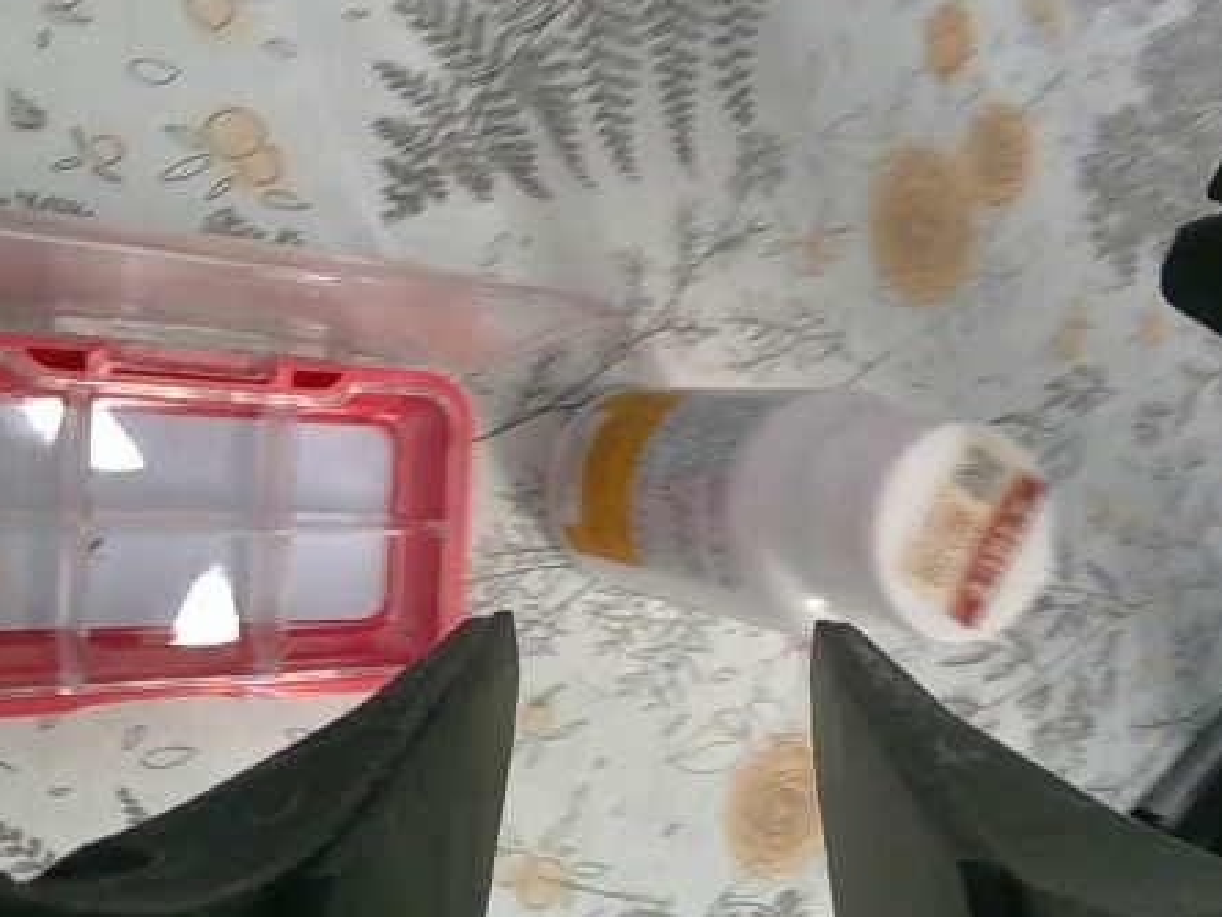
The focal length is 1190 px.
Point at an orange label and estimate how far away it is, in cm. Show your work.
Location: (600, 531)
Edges: (597, 557), (644, 390)
Apparent size = √((644 − 597)² + (557 − 390)²) = 173 px
True size ≈ 3.9 cm
Depth = focal length × true size ÷ apparent size = 1190 × 3.9 ÷ 173 = 26.8 cm
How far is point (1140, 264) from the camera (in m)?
0.411
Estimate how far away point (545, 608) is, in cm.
28.5
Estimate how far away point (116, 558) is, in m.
0.224
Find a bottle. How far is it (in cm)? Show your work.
Location: (786, 509)
Edges: (794, 633), (807, 391)
Apparent size = √((807 − 794)² + (633 − 391)²) = 242 px
True size ≈ 4.5 cm
Depth = focal length × true size ÷ apparent size = 1190 × 4.5 ÷ 242 = 22.1 cm
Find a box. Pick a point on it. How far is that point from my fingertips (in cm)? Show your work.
Where the fingertips would meet: pixel (658, 644), depth ≈ 14.9 cm
Box: pixel (149, 415), depth ≈ 22.5 cm
Forward = object depth − fingertip depth = 22.5 − 14.9 = 7.6 cm
Right of the fingertips ≈ -9.8 cm
Down from the fingertips ≈ -3.4 cm
Distance = √(forward² + right² + down²) = √(7.6² + (-9.8)² + (-3.4)²) = 12.9 cm
